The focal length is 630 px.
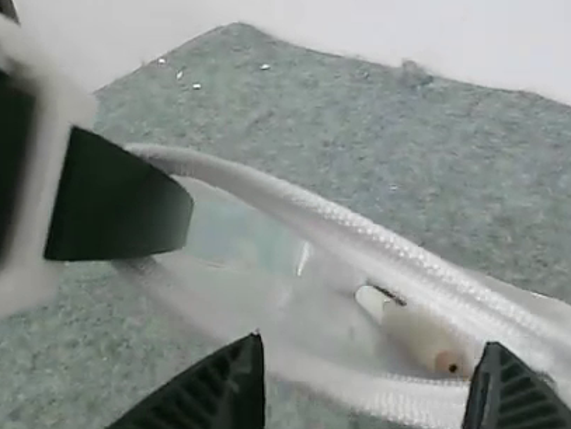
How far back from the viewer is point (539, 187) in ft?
1.15

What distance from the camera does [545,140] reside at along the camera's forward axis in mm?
382

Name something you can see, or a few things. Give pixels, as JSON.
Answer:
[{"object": "pouch", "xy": [277, 268]}, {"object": "cream stick", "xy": [418, 338]}]

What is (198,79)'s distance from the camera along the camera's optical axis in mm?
555

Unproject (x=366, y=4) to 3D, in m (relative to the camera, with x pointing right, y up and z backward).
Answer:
(0.066, 0.171, -0.516)

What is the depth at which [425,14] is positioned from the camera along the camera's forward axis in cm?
48.1

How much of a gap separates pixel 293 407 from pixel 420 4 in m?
0.33

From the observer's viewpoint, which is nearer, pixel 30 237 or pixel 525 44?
pixel 30 237

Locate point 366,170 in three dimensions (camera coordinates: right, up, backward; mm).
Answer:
(52, 29, -406)

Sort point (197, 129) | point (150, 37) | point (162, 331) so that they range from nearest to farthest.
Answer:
point (162, 331), point (197, 129), point (150, 37)

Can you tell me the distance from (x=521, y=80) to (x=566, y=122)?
0.240ft

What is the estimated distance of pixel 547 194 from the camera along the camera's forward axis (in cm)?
34.3

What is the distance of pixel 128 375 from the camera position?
321mm

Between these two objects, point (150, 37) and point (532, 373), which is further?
point (150, 37)

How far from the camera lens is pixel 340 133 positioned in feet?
1.47

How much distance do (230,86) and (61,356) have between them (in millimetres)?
275

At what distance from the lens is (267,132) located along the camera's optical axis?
47.0 cm

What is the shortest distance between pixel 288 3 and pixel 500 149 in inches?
11.18
